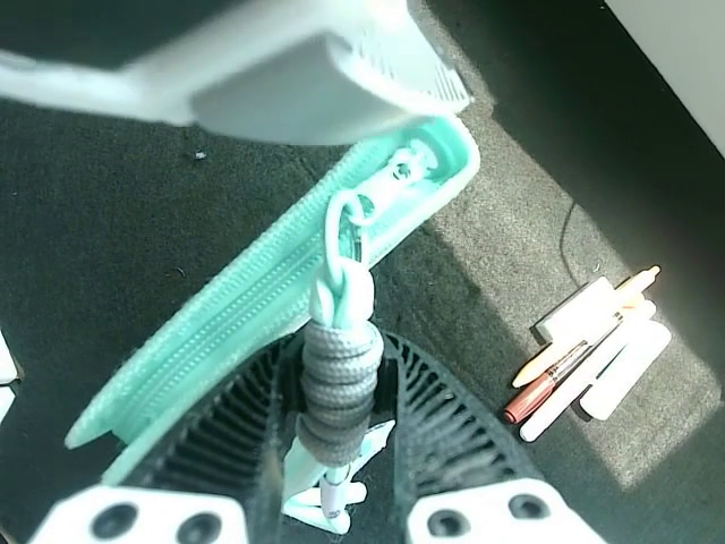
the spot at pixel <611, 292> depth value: 38.3cm.
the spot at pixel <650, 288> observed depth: 39.0cm.
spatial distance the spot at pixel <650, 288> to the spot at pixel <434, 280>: 17.1cm.
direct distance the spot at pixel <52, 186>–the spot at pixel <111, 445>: 15.6cm.
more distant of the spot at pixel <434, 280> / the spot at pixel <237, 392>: The spot at pixel <434, 280>.
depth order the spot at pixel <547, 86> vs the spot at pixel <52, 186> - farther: The spot at pixel <547, 86>.
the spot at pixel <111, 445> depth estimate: 29.3cm.
